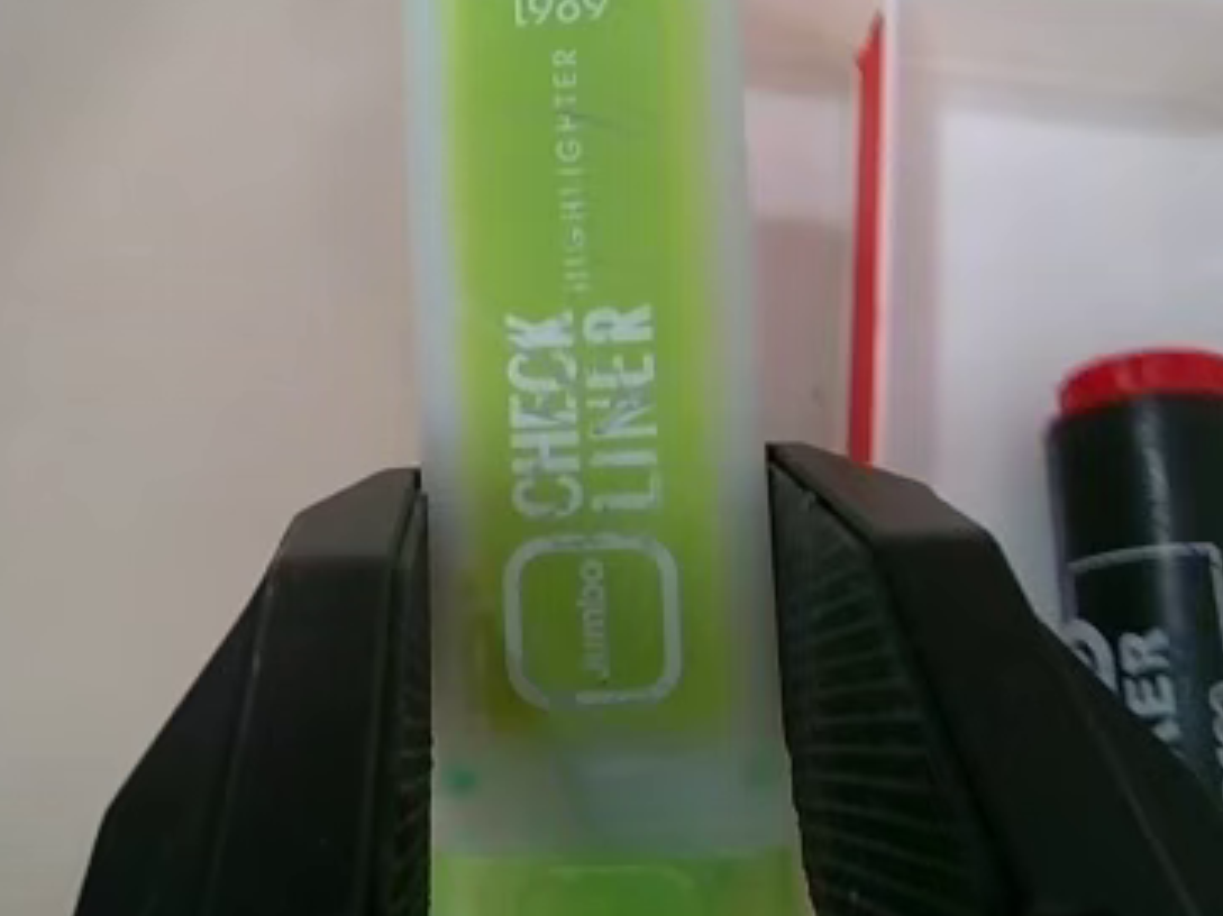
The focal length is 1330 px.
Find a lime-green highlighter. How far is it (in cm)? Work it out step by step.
Pixel: (564, 274)
Edges: (431, 503), (764, 496)
Apparent size = √((764 − 431)² + (503 − 496)²) = 333 px
Actual size ≈ 2.3 cm
Distance from the camera = focal length × actual size ÷ apparent size = 1330 × 2.3 ÷ 333 = 9.2 cm
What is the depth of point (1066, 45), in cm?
15.6
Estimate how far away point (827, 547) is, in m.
0.081
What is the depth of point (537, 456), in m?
0.090
